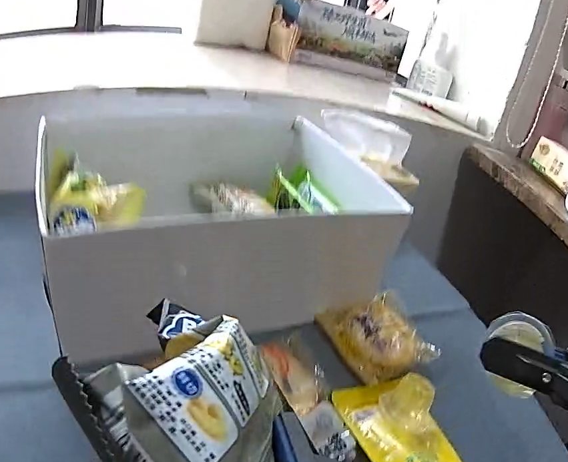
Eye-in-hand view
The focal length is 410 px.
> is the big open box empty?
No, there are packets in it.
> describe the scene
An open white or light grey box sits on a blue-grey surface with a few wrapped packets inside. More packaged snacks are piled in front of it, including a large grey bag and a yellow packet, and a black gripper part is visible at the right. Behind is a bright windowsill with a picture-printed box, a bottle and other items.
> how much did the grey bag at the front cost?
Can't tell from the photo.
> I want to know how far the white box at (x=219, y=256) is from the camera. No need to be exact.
27 centimeters
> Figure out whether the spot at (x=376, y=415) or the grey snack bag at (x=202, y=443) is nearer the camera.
The grey snack bag at (x=202, y=443)
